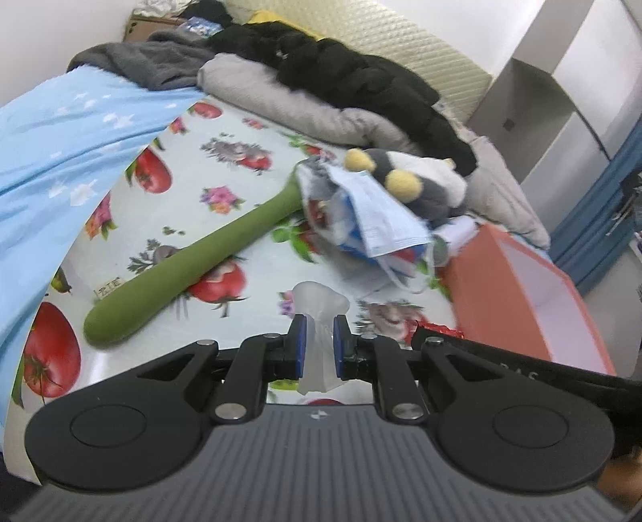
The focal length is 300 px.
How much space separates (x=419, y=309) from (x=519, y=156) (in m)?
2.07

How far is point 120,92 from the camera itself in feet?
1.49

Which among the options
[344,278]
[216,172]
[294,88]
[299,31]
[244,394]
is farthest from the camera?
[299,31]

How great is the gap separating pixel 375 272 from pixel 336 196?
0.12 metres

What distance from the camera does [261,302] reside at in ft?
0.98

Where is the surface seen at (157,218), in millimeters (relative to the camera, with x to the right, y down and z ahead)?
(-185, -38, 304)

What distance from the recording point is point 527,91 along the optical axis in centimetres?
162.3

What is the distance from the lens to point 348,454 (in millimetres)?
47

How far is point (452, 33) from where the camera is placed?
147.4 cm

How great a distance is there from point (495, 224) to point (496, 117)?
5.189 feet

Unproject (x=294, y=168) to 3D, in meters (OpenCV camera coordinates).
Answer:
(-0.045, -0.145, 0.504)

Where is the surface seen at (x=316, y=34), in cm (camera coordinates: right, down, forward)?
(-2.5, -131.3, 146.6)

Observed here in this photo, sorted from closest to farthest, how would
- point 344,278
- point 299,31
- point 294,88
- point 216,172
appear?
point 344,278, point 216,172, point 294,88, point 299,31

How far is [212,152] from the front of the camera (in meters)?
0.44

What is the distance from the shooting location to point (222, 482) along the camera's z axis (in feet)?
0.12

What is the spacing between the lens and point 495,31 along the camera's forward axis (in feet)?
4.61

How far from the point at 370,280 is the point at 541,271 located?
389 millimetres

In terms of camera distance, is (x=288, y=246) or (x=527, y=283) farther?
(x=527, y=283)

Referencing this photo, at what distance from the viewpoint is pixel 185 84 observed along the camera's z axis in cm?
57.0

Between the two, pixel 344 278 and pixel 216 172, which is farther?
pixel 216 172

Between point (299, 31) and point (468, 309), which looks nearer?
point (468, 309)

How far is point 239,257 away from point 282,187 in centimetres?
16.8

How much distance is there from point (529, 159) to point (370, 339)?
2267 millimetres
